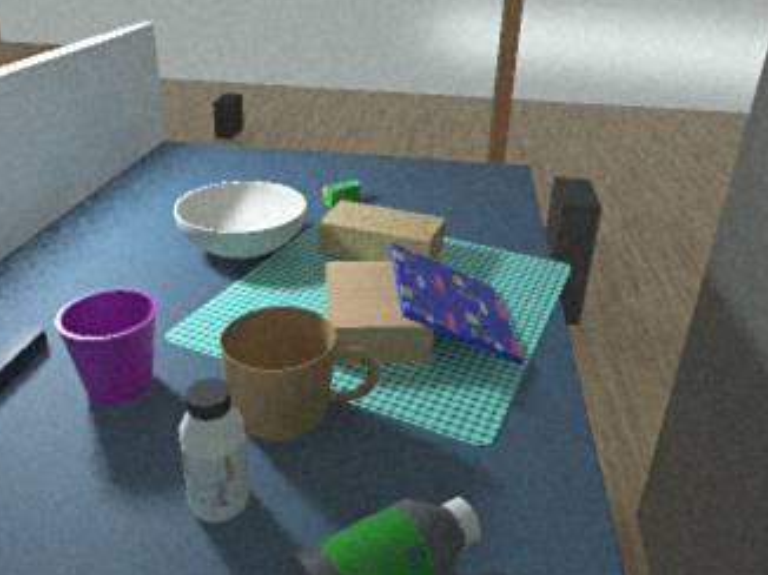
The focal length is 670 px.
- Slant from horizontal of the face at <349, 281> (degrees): 0
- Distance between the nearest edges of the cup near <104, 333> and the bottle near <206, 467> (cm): 11.5
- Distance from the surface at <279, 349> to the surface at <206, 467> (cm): 16.8
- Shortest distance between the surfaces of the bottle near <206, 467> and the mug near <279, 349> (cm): 3.6
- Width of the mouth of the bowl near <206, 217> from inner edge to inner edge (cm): 15.9
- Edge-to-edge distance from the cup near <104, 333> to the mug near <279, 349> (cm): 6.7
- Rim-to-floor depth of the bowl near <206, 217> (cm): 5.9
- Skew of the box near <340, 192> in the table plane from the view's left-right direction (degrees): 41
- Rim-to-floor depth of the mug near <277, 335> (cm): 7.6
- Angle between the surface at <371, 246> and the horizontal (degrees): 90
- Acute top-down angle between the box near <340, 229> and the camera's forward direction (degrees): 72
